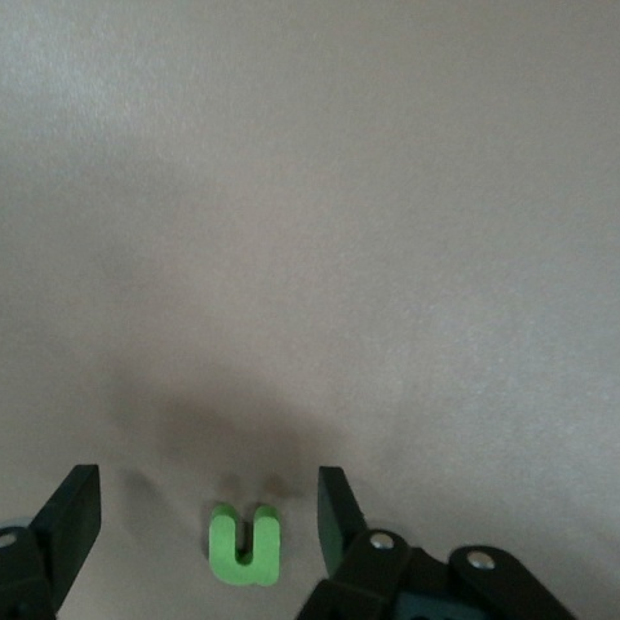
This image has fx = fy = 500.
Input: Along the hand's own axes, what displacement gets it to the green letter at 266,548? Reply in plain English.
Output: 0.7 inches to the right, 0.4 inches down and 0.4 inches back in the gripper frame.
